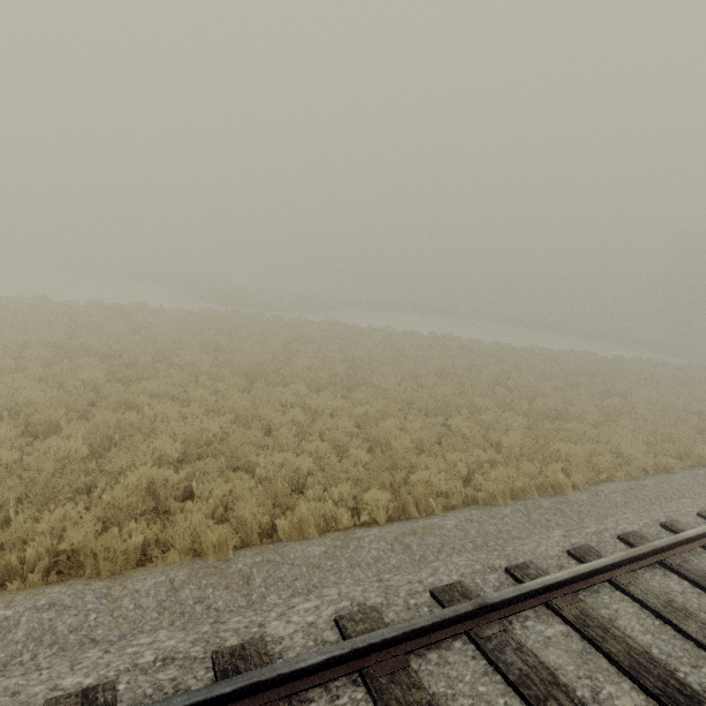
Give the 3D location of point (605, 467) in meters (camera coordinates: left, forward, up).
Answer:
(-5.57, 9.59, -2.50)

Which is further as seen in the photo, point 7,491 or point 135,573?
point 7,491

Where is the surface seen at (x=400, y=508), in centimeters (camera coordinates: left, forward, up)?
(-73, 676, -239)

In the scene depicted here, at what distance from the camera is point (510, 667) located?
3749mm

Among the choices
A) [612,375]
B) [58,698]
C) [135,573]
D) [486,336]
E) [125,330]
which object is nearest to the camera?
[58,698]

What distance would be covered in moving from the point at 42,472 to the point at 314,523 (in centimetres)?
377

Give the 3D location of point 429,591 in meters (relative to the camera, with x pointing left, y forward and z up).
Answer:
(-0.79, 4.56, -2.43)

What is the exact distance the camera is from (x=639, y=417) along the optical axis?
14.6m

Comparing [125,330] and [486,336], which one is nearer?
[125,330]

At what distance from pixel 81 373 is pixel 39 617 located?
8.05m

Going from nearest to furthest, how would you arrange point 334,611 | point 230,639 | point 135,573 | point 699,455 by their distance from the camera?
point 230,639
point 334,611
point 135,573
point 699,455

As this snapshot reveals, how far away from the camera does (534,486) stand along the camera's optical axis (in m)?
8.36

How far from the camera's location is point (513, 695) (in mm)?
3567

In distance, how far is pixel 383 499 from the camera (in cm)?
645

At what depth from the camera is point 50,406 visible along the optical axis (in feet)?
28.2

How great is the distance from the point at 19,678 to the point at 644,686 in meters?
4.89

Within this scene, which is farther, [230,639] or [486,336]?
[486,336]

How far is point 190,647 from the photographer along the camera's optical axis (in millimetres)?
3618

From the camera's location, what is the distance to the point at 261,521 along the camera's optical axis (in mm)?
6111

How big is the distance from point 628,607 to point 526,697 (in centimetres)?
203
